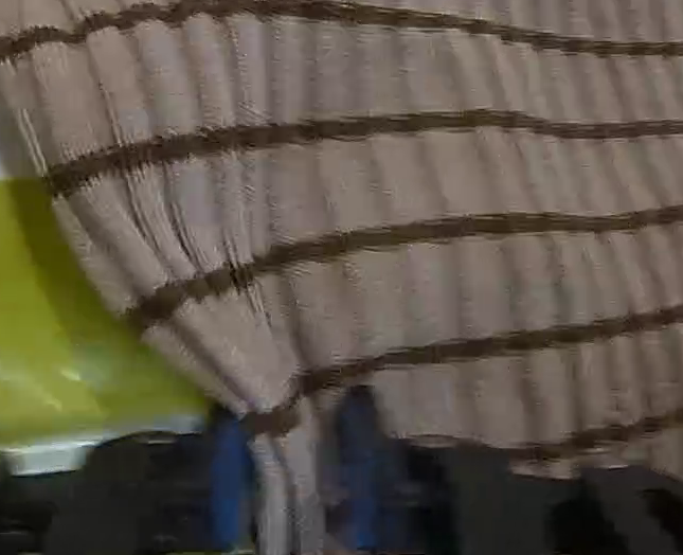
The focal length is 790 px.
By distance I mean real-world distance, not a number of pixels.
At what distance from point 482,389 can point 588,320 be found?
3.3 cm

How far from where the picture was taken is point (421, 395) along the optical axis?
160 mm

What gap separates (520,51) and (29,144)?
0.409ft

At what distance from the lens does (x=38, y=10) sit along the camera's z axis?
0.137 meters

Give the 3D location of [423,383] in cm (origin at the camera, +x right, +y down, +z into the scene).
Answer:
(1.7, 2.2, 16.1)

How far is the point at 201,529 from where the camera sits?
0.325 feet

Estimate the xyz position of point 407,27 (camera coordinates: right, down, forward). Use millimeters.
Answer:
(15, -57, 175)

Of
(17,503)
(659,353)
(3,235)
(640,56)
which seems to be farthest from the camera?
(640,56)

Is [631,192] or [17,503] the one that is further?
[631,192]

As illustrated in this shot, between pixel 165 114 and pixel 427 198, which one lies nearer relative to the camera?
pixel 165 114

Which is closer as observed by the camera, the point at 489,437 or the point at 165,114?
the point at 165,114

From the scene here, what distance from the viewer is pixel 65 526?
0.256 ft

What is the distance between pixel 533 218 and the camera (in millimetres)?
178

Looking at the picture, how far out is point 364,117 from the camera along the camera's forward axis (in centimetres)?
16.7

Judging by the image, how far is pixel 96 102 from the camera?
13.8 cm

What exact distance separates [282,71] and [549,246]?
0.073 meters

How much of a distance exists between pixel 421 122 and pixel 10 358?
10.0 centimetres

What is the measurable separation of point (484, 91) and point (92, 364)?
10.8 centimetres

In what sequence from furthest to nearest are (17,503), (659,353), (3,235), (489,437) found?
(659,353)
(489,437)
(3,235)
(17,503)

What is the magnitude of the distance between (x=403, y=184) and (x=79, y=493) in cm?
10.2

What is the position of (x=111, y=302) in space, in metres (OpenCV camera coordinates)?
(-0.040, 0.005, 0.136)

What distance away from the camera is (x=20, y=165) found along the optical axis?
13.9 cm

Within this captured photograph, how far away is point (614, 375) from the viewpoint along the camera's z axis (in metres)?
0.180
